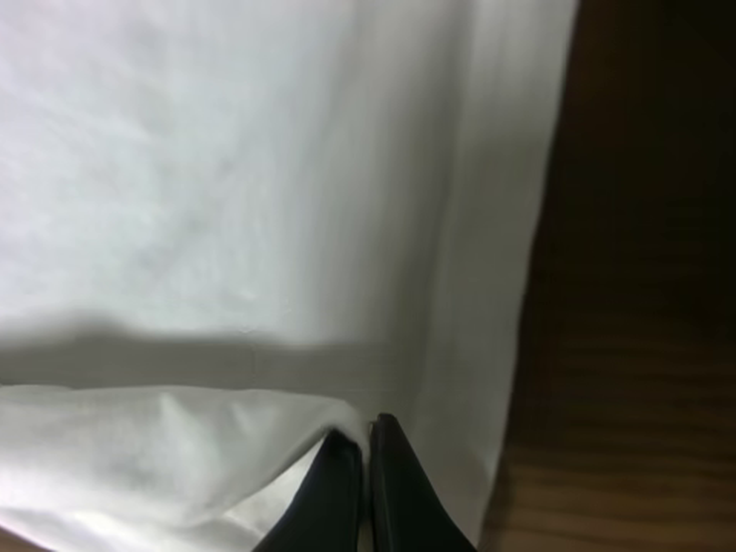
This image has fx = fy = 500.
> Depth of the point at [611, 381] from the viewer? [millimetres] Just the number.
109
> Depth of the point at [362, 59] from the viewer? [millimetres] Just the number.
101
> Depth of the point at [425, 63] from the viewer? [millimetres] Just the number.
99
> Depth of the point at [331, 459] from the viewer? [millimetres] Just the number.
75
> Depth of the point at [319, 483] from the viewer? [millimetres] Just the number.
68
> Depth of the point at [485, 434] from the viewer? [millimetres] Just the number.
111
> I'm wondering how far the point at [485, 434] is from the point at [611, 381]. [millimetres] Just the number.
30
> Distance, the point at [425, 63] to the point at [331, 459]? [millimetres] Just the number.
76
